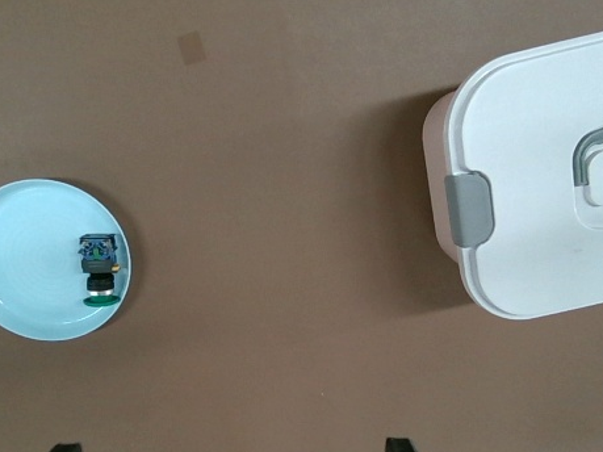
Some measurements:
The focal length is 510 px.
Q1. distance from camera to point [528, 86]? [cm]
A1. 42.8 cm

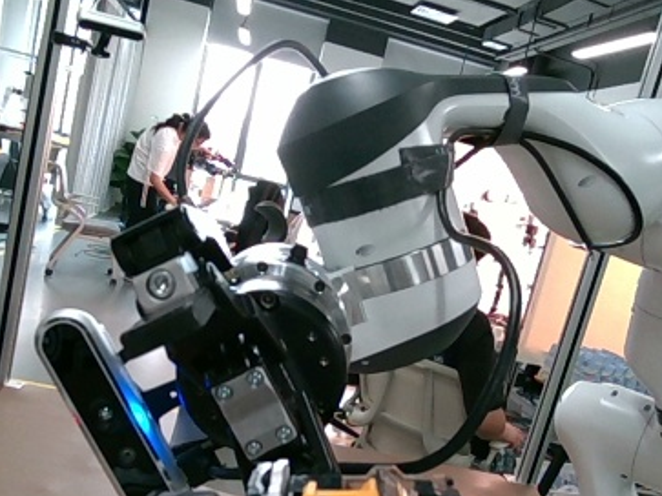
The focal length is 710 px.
Q2. distance from camera to point [538, 157]? [cm]
A2. 52.5 cm

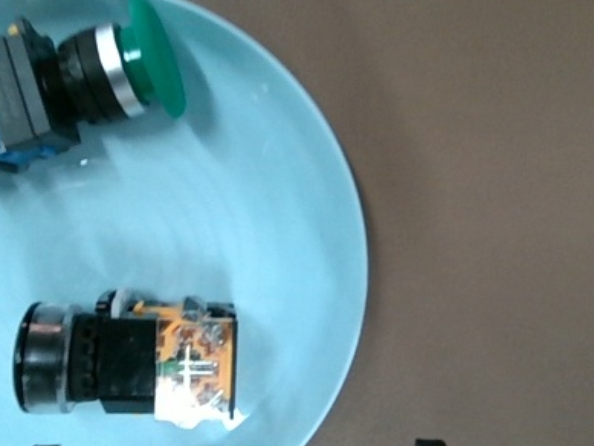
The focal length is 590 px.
Q3. distance from camera to point [106, 40]? [cm]
A3. 17.3 cm

